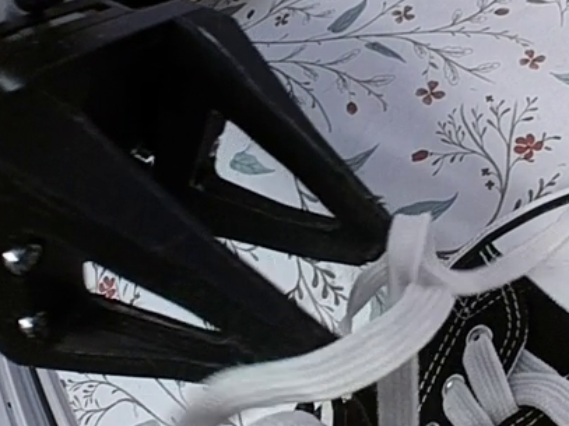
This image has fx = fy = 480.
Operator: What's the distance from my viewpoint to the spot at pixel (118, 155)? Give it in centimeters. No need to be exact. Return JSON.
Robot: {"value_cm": 8}
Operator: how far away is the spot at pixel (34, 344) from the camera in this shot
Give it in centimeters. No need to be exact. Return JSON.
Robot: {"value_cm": 9}
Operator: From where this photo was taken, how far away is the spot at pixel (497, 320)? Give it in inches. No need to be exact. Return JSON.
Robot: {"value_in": 5}
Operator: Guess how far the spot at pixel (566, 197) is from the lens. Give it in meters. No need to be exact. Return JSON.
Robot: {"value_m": 0.14}
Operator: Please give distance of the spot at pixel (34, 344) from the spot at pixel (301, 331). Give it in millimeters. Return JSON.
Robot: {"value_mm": 59}
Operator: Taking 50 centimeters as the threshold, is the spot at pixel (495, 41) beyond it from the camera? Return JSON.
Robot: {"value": false}
